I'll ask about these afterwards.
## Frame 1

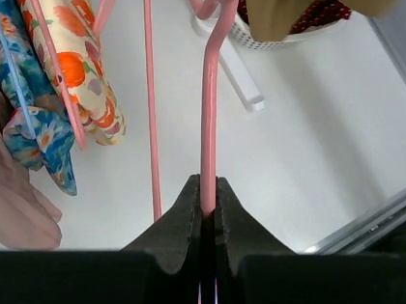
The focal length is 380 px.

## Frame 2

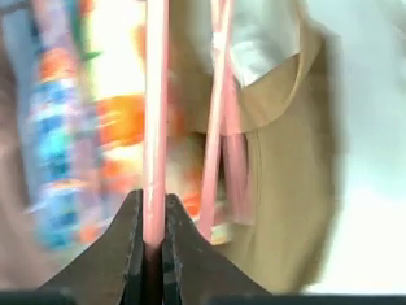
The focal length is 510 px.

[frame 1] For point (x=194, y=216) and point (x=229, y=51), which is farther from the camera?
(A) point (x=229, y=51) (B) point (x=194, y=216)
(A)
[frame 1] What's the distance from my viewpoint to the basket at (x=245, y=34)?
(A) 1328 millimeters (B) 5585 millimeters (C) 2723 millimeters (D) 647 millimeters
(D)
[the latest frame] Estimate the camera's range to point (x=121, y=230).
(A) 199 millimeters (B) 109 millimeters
(B)
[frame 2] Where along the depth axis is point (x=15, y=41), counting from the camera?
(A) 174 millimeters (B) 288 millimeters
(B)
